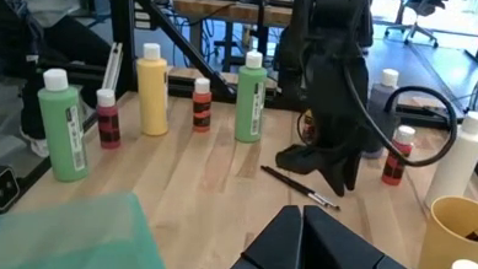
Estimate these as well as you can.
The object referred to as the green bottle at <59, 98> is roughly 165 millimeters long.
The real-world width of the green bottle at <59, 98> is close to 49 millimeters.
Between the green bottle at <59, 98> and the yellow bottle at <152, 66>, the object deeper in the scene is the yellow bottle.
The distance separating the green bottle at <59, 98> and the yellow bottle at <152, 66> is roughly 174 millimeters.
